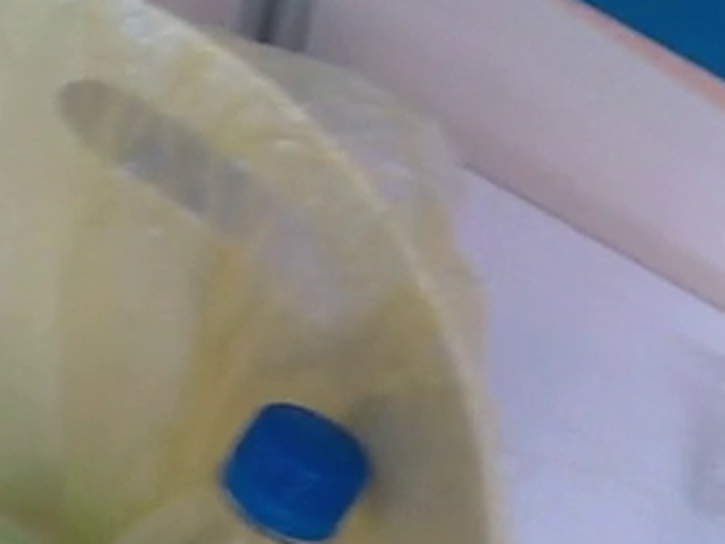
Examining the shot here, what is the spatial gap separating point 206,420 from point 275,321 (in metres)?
0.059

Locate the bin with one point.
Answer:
(467,494)

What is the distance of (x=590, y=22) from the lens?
0.541 m

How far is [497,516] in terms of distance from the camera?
177mm

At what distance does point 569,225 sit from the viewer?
0.624 meters

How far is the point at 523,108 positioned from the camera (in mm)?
600

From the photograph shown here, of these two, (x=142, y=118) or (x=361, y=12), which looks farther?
(x=361, y=12)

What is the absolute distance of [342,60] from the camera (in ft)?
2.110

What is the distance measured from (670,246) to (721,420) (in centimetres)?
10.8

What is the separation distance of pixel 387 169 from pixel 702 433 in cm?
39.3

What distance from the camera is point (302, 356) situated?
246 millimetres

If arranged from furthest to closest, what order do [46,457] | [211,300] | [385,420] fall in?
[46,457] > [211,300] > [385,420]

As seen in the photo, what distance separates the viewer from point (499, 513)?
0.177 meters

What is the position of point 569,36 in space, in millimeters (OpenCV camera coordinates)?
(108, -123, 553)

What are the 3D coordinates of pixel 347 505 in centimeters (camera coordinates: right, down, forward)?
(-0.3, 5.2, 23.0)

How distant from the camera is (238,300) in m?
0.264

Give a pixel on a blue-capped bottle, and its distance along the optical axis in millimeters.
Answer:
[294, 476], 226 millimeters

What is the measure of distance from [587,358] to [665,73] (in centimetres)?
15.5

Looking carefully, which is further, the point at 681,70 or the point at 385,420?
the point at 681,70
